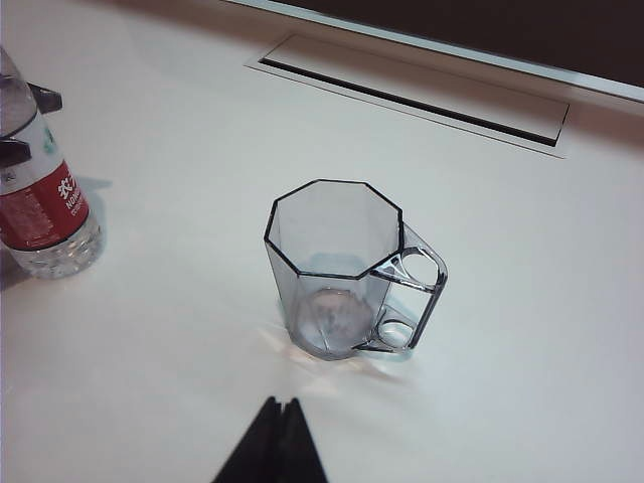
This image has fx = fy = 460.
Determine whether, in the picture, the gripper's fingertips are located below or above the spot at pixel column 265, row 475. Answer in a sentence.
The gripper's fingertips appear above the spot at pixel column 265, row 475 in the picture.
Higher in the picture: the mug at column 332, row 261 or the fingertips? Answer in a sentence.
In the picture, the mug at column 332, row 261 appears higher than the fingertips.
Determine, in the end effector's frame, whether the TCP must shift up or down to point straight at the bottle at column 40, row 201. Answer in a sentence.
In the end effector's frame, the vertical direction toward the bottle at column 40, row 201 is down.
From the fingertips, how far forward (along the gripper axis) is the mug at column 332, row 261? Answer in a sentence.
The axial distance from the jaws to the mug at column 332, row 261 is 20.6 cm.
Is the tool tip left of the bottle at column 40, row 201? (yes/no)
No.
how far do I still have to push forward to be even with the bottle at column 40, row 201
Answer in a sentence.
The approach-axis offset between the TCP and the bottle at column 40, row 201 is 20.7 cm.
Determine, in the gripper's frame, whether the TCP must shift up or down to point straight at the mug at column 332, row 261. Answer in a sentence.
In gripper coordinates, the vertical direction toward the mug at column 332, row 261 is down.
